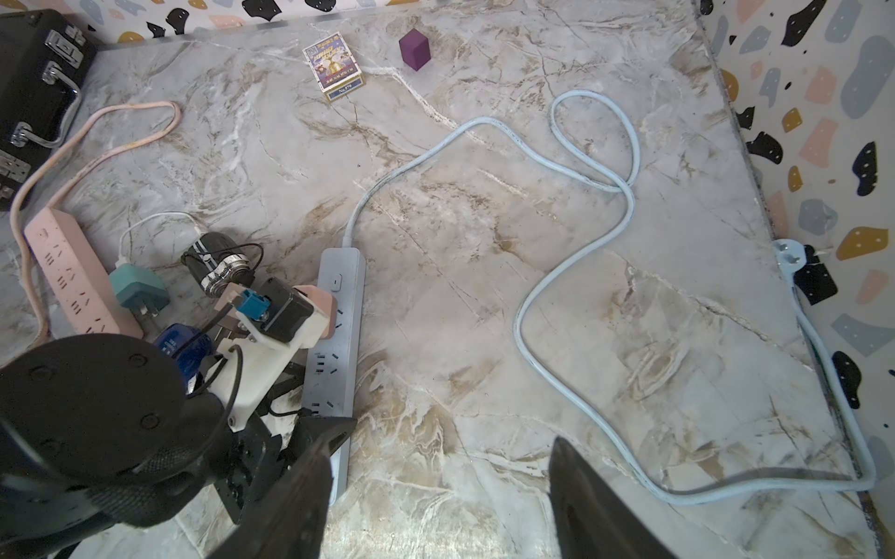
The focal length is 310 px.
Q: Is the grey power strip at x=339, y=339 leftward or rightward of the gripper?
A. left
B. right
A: A. left
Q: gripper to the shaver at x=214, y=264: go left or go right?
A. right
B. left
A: B. left
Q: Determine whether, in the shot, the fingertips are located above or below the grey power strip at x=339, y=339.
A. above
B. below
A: B. below
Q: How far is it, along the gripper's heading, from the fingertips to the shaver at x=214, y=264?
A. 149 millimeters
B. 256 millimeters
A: B. 256 millimeters
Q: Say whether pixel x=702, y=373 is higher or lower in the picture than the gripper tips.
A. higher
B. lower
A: A. higher
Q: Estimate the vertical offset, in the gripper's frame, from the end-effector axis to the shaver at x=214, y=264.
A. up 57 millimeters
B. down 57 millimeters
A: B. down 57 millimeters
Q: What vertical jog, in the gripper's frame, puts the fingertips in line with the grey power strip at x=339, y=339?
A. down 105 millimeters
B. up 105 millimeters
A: A. down 105 millimeters
